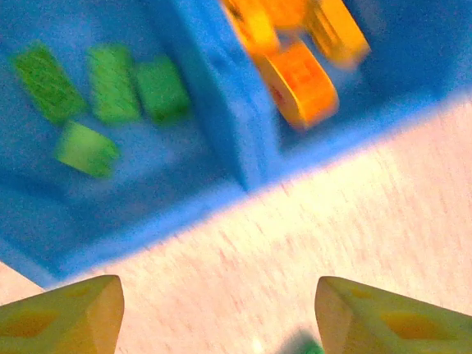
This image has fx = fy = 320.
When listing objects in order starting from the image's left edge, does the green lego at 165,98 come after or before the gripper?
before
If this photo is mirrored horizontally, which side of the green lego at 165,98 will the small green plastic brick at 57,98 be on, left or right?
right
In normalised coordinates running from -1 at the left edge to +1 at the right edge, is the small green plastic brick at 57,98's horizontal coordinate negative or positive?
negative
